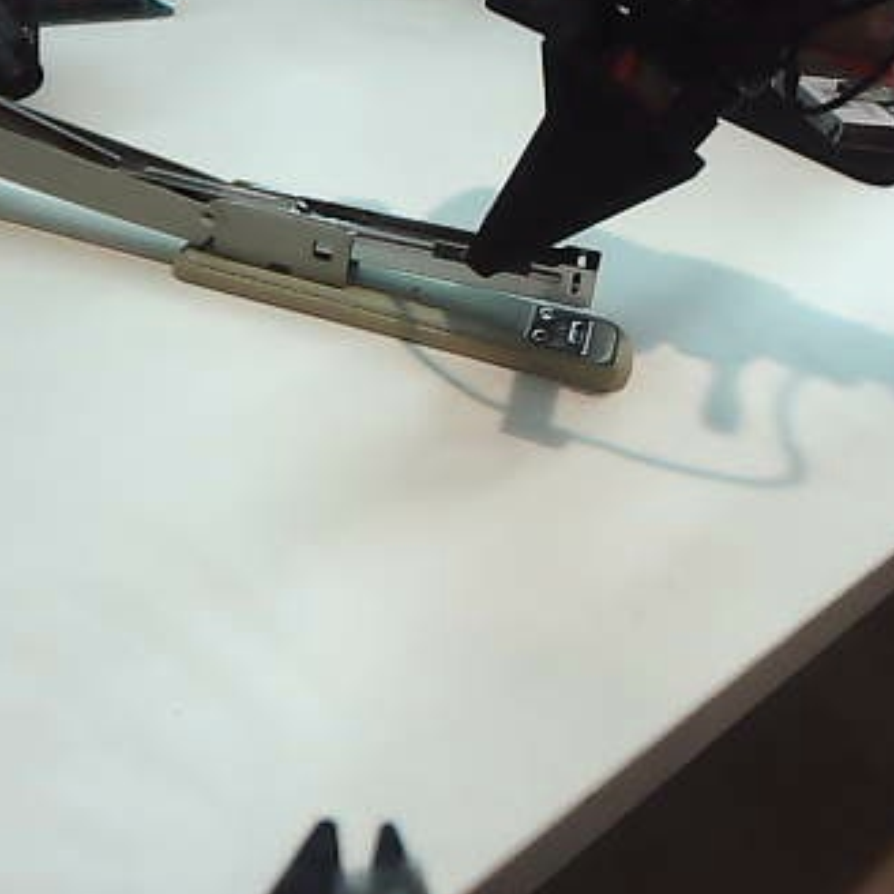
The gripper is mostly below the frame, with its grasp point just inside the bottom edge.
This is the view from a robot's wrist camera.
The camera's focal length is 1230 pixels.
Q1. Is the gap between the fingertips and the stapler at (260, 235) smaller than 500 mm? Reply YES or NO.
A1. YES

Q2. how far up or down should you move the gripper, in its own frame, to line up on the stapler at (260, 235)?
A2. down 83 mm

